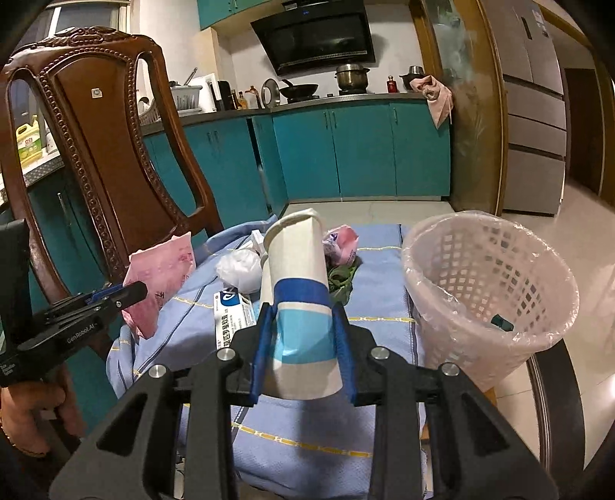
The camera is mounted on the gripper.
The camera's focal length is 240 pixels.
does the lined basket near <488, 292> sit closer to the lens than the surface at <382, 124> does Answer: yes
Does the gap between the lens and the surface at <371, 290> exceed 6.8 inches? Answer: yes
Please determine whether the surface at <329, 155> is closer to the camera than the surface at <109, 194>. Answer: no
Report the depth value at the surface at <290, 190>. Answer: ~71.9 inches
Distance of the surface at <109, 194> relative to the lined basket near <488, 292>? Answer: ~27.6 inches
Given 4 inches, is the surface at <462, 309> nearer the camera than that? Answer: no
